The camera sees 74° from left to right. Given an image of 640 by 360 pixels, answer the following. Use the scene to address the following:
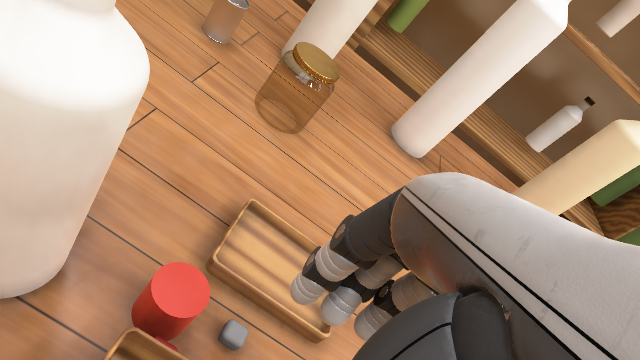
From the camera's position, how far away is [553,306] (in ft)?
0.273

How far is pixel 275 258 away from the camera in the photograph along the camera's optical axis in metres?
0.598

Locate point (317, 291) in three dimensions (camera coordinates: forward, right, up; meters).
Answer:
(0.256, -0.001, -0.067)

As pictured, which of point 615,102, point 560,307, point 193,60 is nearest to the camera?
point 560,307

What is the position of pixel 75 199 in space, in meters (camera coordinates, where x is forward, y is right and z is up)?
(0.318, -0.181, -0.014)

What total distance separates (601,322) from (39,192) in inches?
12.59

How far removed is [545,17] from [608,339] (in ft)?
2.982

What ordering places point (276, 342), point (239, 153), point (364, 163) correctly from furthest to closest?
1. point (364, 163)
2. point (239, 153)
3. point (276, 342)

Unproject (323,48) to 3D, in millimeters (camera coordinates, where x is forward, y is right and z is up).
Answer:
(928, 8, 285)

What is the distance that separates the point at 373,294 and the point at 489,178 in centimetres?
113.9

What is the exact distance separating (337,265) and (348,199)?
56.5 cm

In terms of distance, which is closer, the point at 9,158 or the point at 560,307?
the point at 560,307

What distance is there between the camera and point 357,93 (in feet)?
3.654

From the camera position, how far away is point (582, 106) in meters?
1.727

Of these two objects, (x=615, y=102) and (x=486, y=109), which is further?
(x=615, y=102)

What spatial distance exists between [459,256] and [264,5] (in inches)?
44.08

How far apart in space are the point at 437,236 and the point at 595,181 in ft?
3.246

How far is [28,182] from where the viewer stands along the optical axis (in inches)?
10.94

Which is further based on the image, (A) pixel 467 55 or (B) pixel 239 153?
(A) pixel 467 55

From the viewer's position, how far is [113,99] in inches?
10.16

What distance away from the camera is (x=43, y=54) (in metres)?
0.229

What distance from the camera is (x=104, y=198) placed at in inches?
19.93

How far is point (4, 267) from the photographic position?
34.4 cm
